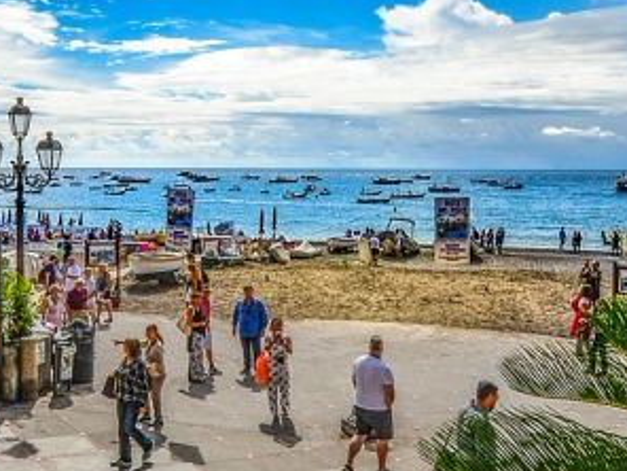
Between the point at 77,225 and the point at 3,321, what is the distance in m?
38.8

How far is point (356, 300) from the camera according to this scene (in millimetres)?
23922

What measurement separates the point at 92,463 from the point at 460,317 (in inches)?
507

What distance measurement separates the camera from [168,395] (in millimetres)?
13530

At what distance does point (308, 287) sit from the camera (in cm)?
2610

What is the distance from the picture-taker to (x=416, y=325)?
20460 mm

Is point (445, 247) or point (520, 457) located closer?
point (520, 457)

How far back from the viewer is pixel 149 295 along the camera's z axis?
976 inches

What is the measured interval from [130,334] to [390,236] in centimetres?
1764

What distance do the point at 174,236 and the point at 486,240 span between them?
14552 millimetres

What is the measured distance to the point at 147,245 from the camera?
33.1 m

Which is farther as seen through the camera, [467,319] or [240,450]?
[467,319]

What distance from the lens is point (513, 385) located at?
4285 mm

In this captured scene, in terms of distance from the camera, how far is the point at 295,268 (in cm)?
3040

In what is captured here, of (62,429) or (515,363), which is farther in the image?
(62,429)

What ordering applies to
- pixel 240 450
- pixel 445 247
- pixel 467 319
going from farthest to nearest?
pixel 445 247
pixel 467 319
pixel 240 450

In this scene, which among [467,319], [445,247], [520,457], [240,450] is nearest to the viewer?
[520,457]

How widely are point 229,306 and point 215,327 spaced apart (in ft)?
9.96

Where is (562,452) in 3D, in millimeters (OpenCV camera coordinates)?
(987, 880, 3909)

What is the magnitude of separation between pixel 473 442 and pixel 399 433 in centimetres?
815

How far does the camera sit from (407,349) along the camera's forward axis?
17867 millimetres

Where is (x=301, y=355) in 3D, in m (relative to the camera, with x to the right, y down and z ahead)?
(-0.25, 2.13, 16.79)

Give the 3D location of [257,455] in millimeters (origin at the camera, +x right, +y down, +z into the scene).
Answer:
(-662, 2519, 10759)
